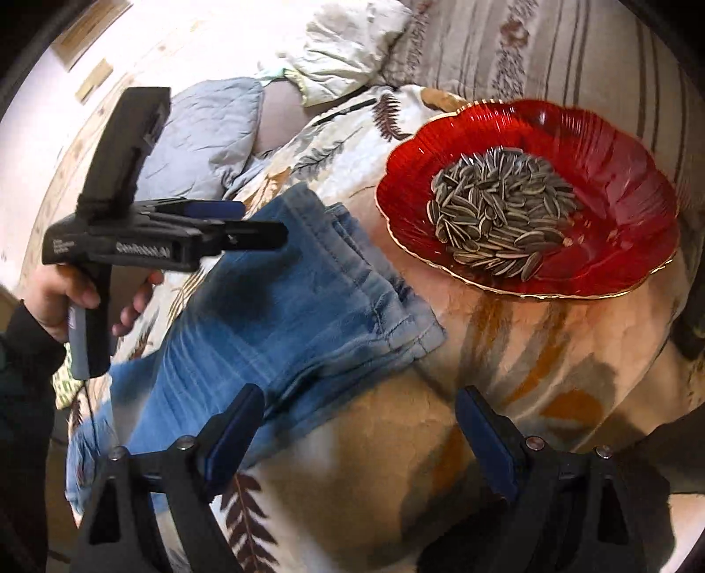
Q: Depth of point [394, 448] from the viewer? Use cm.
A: 12.9
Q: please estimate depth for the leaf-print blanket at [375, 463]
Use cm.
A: 12.8
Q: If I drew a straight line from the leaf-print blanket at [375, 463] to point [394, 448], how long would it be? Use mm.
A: 14
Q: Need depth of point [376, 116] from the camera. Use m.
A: 0.358
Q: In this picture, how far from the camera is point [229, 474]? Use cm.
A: 7.1
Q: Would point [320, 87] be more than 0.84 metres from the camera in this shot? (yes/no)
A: no
